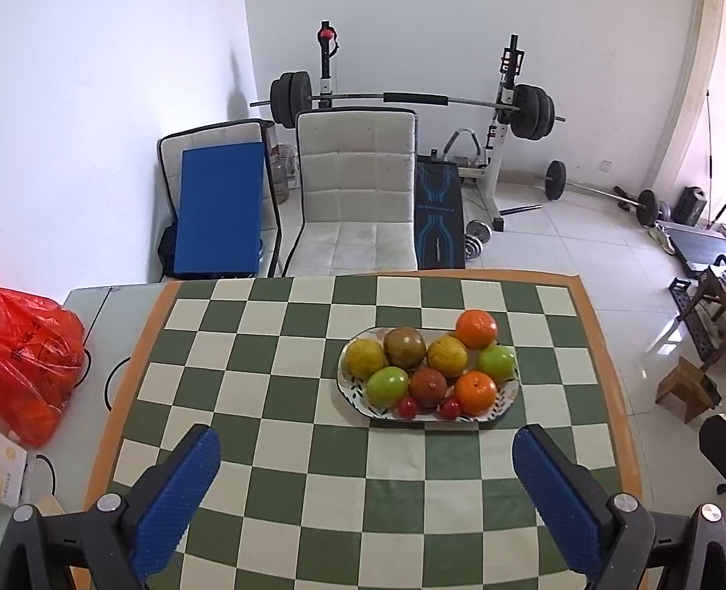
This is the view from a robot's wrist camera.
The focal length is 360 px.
**Question:** How far is the checked tablecloth at (362,509) from where the picture was taken? Reply in plain English.
**Answer:** 15.8 inches from the camera.

**Question:** Of the two, the surface at (600,253) and the surface at (610,460), which is closest to the camera? Reply in plain English.
**Answer:** That would be the surface at (610,460).

**Question:** Could you tell me how far apart the checked tablecloth at (362,509) and the oval plate at (507,401) really are? Reply in plain English.
**Answer:** It's about 10.2 inches.

**Question:** How much distance separates the camera from the oval plate at (507,401)? Reply in plain English.
**Answer:** The depth is 18.8 inches.

**Question:** Seen from the camera, which is farther off, the surface at (186,151) or the surface at (192,415)? Reply in plain English.
**Answer:** The surface at (186,151), by depth.

**Question:** Hey, which is nearer the camera, the surface at (444,455) or the surface at (522,210)? Reply in plain English.
**Answer:** The surface at (444,455), I think.

